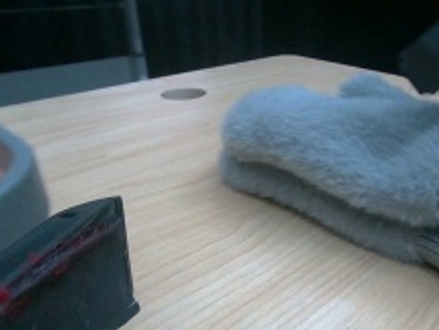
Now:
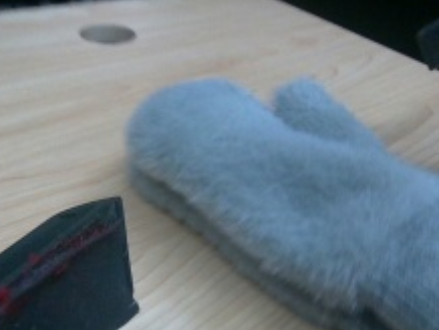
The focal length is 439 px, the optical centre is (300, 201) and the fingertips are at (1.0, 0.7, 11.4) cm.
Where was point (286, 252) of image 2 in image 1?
[371, 184]
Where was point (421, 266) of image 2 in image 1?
out of view
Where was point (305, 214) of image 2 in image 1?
[382, 157]
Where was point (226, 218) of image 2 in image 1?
[316, 166]
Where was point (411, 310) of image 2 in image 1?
out of view
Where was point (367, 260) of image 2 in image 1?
out of view
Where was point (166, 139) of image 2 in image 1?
[258, 118]
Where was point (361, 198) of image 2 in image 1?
[429, 133]
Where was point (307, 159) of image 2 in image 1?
[378, 113]
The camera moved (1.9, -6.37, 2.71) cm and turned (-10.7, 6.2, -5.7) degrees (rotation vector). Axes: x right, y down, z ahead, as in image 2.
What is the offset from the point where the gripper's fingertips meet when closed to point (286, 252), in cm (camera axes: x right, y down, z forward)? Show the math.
Match in image 1: (371, 184)
Lens distortion: small
With the camera's turn undone = (371, 184) rotated by (10.7, -6.2, 5.7) degrees = (329, 106)
Parallax in y = 106 − 252 = -146 px
Pixels from centre = 106 − 201 = -95 px
Depth = (focal length × move down − pixels from centre × move ahead) ÷ parallax = (439 × (-6.37) − (-95) × 2.71) ÷ (-146) = (-2796.43 − (-257.45)) ÷ (-146) = -2538.98 ÷ (-146) = 17.4 cm
Right of the camera = (x − centre x) × depth ÷ focal length = (286 − 300) × 17.4 ÷ 439 = -0.6 cm
Down from the camera = (y − centre y) × depth ÷ focal length = (252 − 201) × 17.4 ÷ 439 = 2.0 cm
From the fingertips = (right, down, depth) − fingertips = (-0.6, 2.0, 17.4) − (1.0, 0.7, 11.4) = (-1.6, 1.3, 6.0) cm
Between the fingers? no
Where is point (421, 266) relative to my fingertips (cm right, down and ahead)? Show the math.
Match in image 1: out of view, so can't triangulate
Depth by eye ≈ 15.7 cm
Right of the camera = (x − centre x) × depth ÷ focal length = (421 − 300) × 15.7 ÷ 439 = 4.3 cm
Down from the camera = (y − centre y) × depth ÷ focal length = (266 − 201) × 15.7 ÷ 439 = 2.3 cm
From the fingertips = (right, down, depth) − fingertips = (4.3, 2.3, 15.7) − (1.0, 0.7, 11.4) = (3.3, 1.6, 4.3) cm
Between the fingers? no
